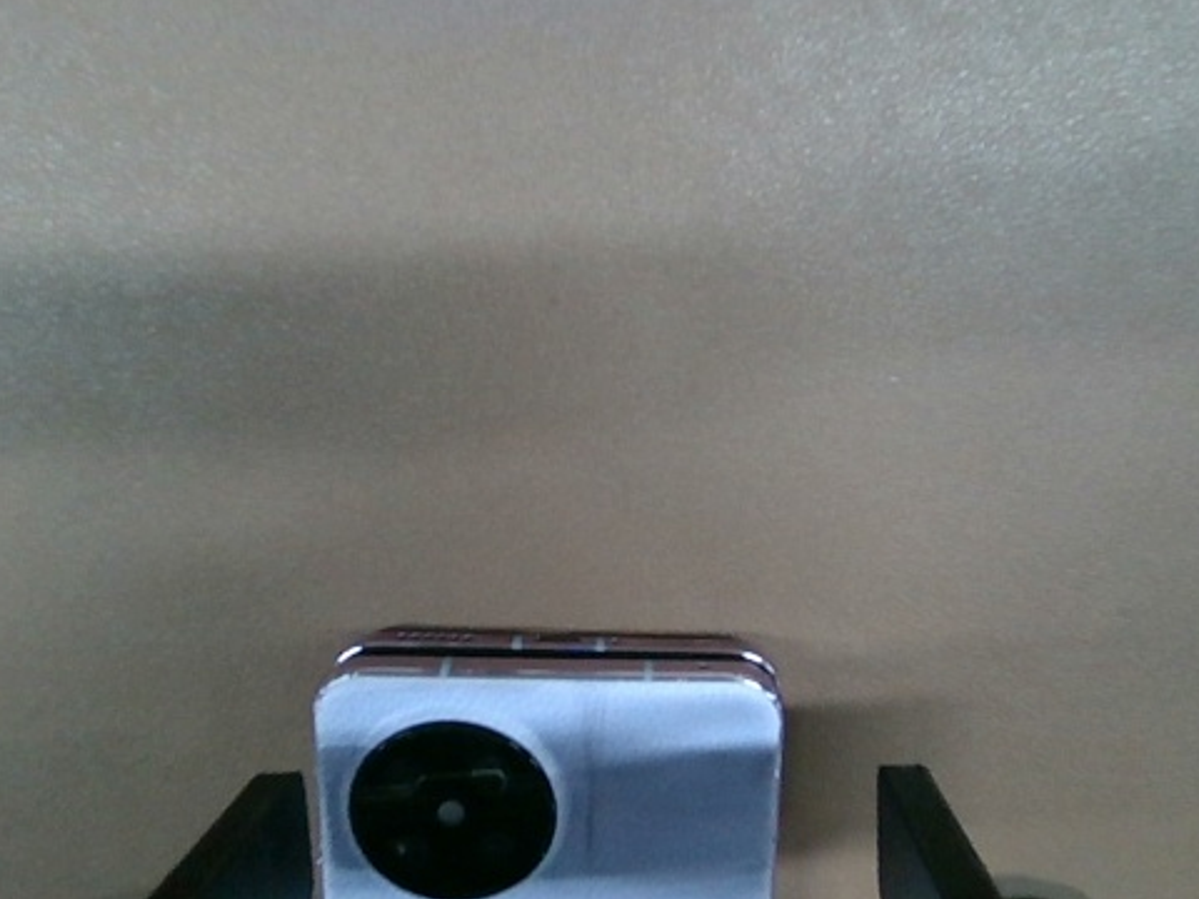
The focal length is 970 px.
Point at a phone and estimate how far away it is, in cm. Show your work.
Pixel: (550, 830)
Endpoints: (320, 827), (775, 827)
Size in the image = 775 - 320 = 455 px
True size ≈ 7.2 cm
Distance = focal length * true size / size in the image = 970 * 7.2 / 455 = 15.3 cm
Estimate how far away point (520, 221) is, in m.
0.149
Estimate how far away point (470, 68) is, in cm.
14.4
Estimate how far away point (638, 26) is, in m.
0.143
